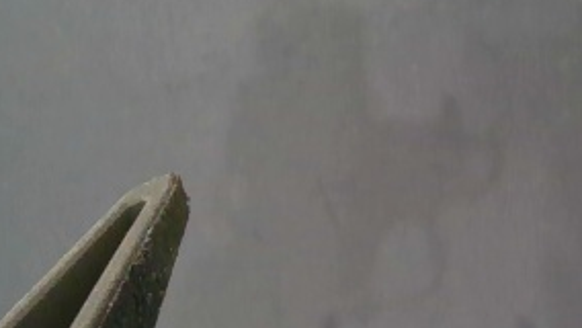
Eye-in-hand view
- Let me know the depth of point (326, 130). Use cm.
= 38.9
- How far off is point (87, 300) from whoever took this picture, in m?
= 0.094
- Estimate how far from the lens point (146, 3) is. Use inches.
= 16.7
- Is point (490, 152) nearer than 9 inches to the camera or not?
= no
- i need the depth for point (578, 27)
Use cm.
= 37.6
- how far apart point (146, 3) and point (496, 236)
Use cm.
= 25.0
